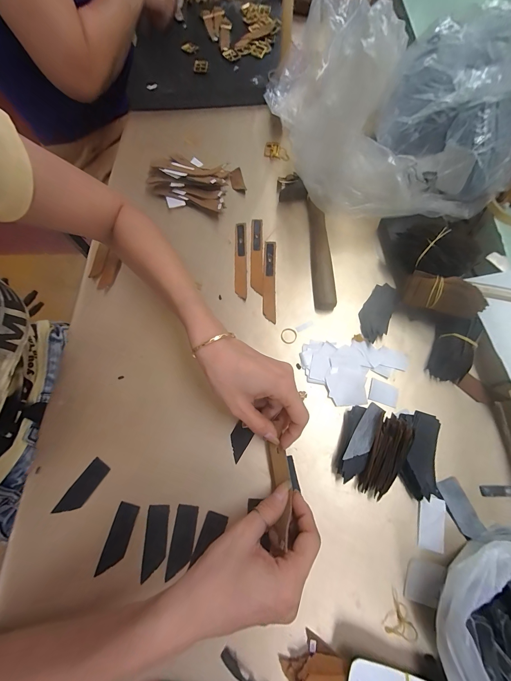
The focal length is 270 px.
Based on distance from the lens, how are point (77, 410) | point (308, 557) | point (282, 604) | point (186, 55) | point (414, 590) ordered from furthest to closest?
point (186, 55)
point (77, 410)
point (414, 590)
point (308, 557)
point (282, 604)

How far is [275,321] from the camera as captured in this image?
357mm

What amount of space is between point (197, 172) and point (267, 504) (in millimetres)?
455

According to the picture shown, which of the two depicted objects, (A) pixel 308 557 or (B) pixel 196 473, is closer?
(A) pixel 308 557

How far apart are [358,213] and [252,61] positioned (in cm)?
40.6

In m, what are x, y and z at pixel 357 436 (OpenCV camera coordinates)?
(0.108, 0.101, 0.286)

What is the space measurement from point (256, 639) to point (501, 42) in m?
0.68

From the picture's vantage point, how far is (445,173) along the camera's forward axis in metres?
0.36

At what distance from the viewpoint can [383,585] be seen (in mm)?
259

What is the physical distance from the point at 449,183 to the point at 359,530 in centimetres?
43.6

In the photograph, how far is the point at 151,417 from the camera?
32.7 centimetres

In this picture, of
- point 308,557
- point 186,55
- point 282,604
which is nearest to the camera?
point 282,604

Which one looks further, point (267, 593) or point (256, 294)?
point (256, 294)

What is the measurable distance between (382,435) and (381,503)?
79 mm

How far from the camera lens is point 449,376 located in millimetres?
313

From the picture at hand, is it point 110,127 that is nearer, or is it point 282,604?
point 282,604

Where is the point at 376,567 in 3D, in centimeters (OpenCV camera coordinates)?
(11.8, 22.1, 26.5)

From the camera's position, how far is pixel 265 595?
19.4cm

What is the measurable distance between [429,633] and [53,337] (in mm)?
549

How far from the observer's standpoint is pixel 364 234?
15.52 inches

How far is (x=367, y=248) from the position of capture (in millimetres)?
389

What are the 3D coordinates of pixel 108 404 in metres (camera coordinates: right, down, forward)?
(-0.179, 0.078, 0.330)

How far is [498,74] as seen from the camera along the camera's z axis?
0.28 meters
